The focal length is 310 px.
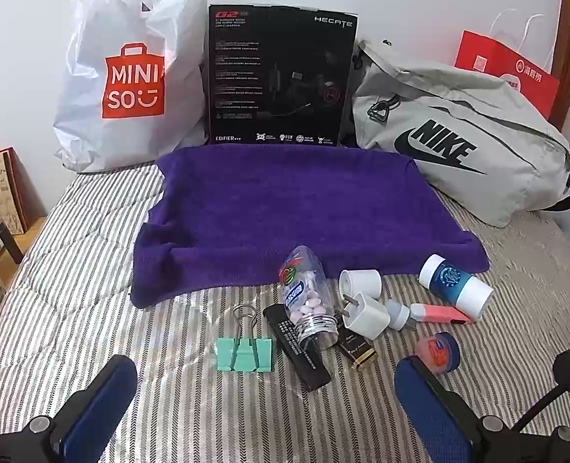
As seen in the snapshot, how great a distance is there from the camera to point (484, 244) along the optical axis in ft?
1.21

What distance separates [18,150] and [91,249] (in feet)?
1.60

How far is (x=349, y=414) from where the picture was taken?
0.20 m

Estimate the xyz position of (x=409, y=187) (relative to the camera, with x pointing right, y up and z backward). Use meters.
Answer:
(0.178, 0.066, -0.416)

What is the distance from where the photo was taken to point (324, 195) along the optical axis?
0.40 metres

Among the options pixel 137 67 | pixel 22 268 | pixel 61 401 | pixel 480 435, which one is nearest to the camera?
pixel 480 435

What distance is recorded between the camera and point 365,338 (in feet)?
0.82

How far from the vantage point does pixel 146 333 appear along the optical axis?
0.23 meters

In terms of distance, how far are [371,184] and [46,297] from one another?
43.3 centimetres

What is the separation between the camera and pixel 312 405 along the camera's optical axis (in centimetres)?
20.0

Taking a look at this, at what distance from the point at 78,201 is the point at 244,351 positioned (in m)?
0.33

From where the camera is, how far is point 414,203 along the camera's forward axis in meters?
0.40

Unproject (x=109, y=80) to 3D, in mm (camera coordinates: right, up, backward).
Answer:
(-226, 210, -326)

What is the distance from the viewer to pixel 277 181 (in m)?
0.41

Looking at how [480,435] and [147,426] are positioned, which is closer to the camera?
[480,435]

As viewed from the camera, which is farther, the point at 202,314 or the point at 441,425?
the point at 202,314

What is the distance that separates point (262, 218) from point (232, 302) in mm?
116

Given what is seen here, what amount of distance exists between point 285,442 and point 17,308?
298 millimetres

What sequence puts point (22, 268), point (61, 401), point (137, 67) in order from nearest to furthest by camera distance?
point (61, 401), point (22, 268), point (137, 67)

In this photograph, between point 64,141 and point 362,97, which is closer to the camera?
point 64,141

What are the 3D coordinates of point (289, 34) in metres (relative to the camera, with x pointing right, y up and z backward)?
(0.010, 0.285, -0.378)

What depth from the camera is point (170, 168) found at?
37.6cm

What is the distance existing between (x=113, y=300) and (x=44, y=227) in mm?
189
